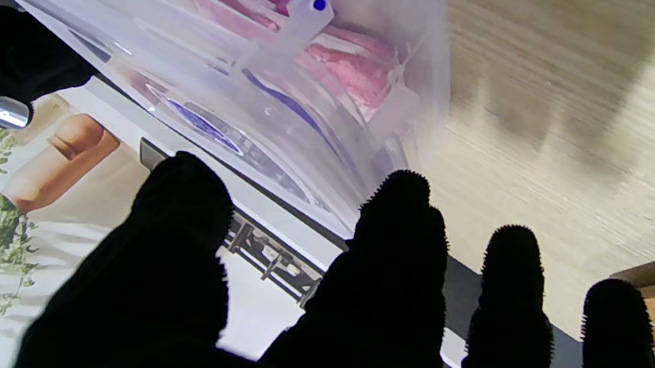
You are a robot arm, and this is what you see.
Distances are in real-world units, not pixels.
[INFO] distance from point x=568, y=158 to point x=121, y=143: 58 cm
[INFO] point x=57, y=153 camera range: 60 cm
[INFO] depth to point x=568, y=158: 16 cm
